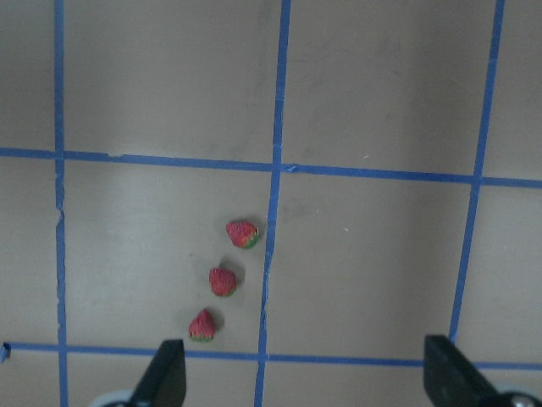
<question>Left/right offset of the strawberry at x=201, y=330 with respect to the end effector?</question>
<answer>0.097 m left</answer>
<question>The strawberry at x=201, y=330: how far in front of the fingers, along the direction the hand points?</question>
<answer>about 0.284 m</answer>
